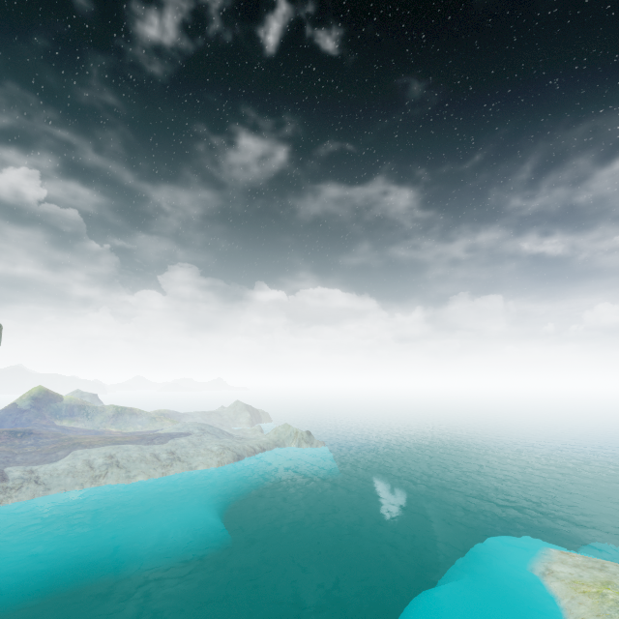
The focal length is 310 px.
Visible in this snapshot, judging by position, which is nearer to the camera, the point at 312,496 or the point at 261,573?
the point at 261,573

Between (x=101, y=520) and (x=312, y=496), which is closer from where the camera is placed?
(x=101, y=520)

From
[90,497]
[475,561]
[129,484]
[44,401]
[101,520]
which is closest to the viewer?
[475,561]

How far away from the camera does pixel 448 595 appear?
19.2 metres

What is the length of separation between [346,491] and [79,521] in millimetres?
37470

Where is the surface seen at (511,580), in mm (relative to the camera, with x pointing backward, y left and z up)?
(-19938, -12991, -17476)

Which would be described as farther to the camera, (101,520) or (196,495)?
(196,495)

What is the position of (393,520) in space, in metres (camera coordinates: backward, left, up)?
(-45.88, -12.40, -31.32)

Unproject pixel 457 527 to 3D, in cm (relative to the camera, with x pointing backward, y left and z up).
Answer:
(-4806, -2305, -3387)

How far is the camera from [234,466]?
152 ft

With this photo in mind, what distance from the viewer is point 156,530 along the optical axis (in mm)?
29250

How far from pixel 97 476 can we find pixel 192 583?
17.9 meters

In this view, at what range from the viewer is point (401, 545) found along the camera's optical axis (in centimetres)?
4116

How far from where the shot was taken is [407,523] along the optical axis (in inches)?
1789

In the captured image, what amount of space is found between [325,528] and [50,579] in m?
33.3

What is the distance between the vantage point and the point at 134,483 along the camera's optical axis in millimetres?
37219

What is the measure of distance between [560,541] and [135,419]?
75979 mm

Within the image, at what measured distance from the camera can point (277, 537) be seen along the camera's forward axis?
43188mm

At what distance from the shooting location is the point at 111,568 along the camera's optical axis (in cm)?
2639

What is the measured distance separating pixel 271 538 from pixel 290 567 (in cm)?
696

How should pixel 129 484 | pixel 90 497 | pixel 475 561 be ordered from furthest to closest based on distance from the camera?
pixel 129 484, pixel 90 497, pixel 475 561

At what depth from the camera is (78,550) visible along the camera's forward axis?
1040 inches

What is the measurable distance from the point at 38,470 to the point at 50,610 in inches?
666
